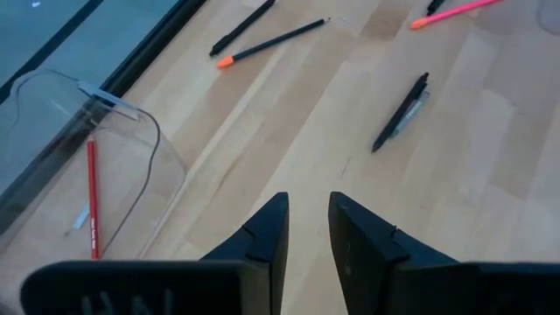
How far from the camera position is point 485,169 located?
0.355 m

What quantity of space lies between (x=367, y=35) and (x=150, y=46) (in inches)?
12.68

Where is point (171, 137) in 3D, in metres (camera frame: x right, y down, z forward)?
(-0.147, -0.030, 0.375)

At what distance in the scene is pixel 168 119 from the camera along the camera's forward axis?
1.260ft

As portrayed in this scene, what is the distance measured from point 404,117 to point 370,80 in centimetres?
7.1

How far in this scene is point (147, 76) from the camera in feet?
1.334

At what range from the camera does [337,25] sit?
1.418 ft

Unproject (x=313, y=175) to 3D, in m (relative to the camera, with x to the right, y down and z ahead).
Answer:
(0.039, 0.019, 0.356)

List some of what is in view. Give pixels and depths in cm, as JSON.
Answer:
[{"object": "red pencil", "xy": [91, 197], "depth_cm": 34.4}]

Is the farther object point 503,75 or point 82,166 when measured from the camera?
point 503,75

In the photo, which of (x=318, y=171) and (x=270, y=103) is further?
(x=270, y=103)

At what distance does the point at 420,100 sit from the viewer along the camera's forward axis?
15.18 inches

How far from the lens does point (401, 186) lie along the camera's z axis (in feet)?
1.147

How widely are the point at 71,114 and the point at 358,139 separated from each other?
38.2 centimetres

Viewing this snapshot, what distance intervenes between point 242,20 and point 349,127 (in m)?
0.237

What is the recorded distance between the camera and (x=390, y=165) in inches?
14.12

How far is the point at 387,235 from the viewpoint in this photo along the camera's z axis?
0.071 meters

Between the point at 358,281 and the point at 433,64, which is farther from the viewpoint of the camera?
the point at 433,64
